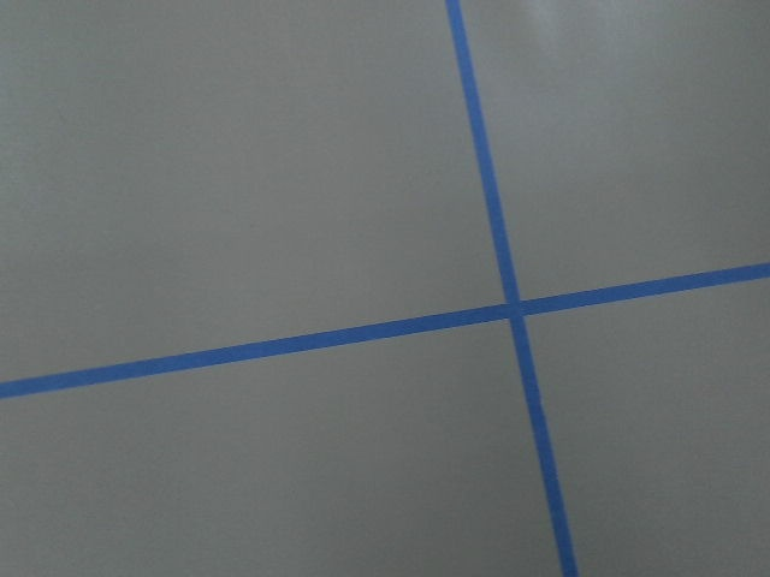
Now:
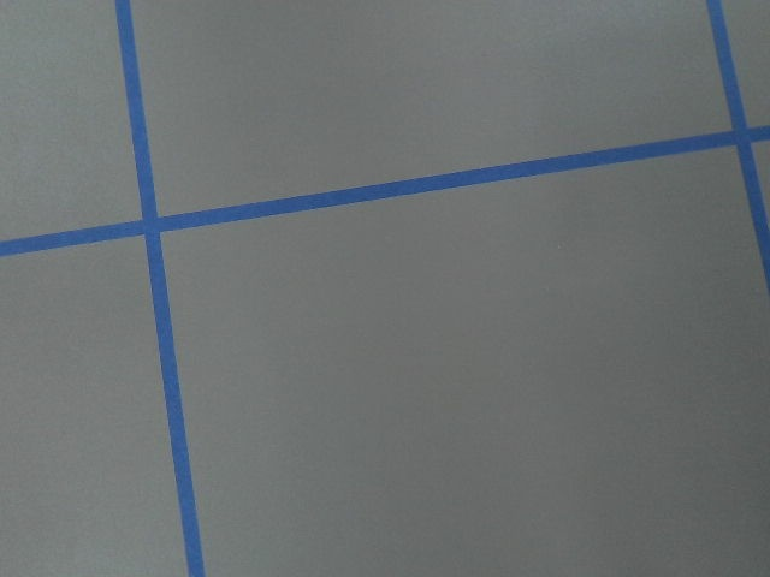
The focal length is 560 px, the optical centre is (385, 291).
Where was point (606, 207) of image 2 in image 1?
[382, 381]
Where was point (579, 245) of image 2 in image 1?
[354, 420]
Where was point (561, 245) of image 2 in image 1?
[336, 420]
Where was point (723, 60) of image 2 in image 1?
[499, 234]
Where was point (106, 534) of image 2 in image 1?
out of view
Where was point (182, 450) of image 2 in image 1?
out of view
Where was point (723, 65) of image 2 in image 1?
[499, 239]
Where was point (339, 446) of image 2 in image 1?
out of view
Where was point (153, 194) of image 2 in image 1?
out of view
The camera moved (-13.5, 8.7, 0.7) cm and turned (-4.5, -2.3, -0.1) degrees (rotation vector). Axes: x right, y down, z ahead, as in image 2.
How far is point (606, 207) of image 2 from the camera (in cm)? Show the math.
In image 1: (382, 381)
Lens distortion: small
Without the rotation = (382, 381) rotated by (4.5, 2.3, 0.1) degrees = (404, 336)
Parallax in x = 404 - 606 = -202 px
Pixels from centre = 404 - 385 = 19 px
Depth = (focal length * move right - pixels from centre * move ahead) / parallax = (560 * (-13.5) - 19 * 0.7) / (-202) = (-7560 - 13.3) / (-202) = -7573.3 / (-202) = 37.5 cm
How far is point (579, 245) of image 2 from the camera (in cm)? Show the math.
In image 1: (354, 420)
Lens distortion: small
Without the rotation = (354, 420) rotated by (4.5, 2.3, 0.1) degrees = (377, 374)
Parallax in x = 377 - 579 = -202 px
Pixels from centre = 377 - 385 = -8 px
Depth = (focal length * move right - pixels from centre * move ahead) / parallax = (560 * (-13.5) - (-8) * 0.7) / (-202) = (-7560 - (-5.6)) / (-202) = -7554.4 / (-202) = 37.4 cm
